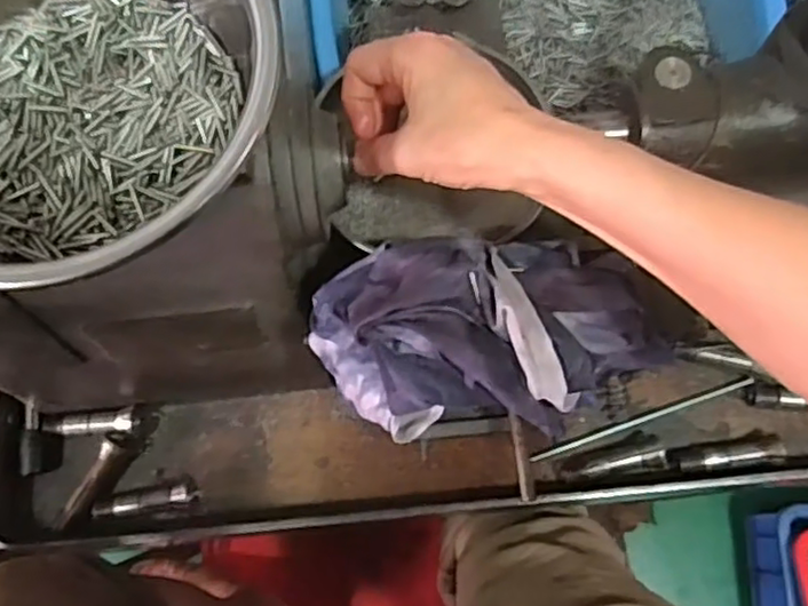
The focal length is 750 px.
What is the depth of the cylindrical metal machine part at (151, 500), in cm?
55.8
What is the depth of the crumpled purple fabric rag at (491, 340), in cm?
38.0
